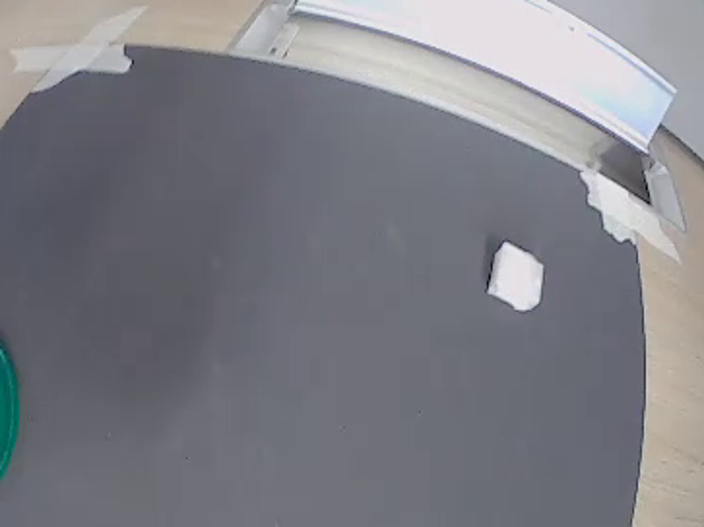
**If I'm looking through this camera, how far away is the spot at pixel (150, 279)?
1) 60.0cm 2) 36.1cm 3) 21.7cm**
3

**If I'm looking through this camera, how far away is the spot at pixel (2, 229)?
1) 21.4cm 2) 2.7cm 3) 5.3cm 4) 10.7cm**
1

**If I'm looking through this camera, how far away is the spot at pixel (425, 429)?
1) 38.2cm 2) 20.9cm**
2

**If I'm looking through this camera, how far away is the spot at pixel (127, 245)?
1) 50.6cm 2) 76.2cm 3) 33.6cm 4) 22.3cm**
4

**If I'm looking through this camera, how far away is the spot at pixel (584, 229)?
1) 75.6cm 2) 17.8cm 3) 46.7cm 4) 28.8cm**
4

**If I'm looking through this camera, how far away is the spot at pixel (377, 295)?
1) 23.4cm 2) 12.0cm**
1

